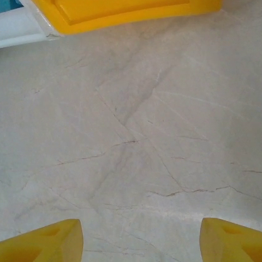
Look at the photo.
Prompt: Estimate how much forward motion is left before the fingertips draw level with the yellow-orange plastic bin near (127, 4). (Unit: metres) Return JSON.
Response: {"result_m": 0.095}

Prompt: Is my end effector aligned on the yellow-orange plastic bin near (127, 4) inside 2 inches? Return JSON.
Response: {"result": false}

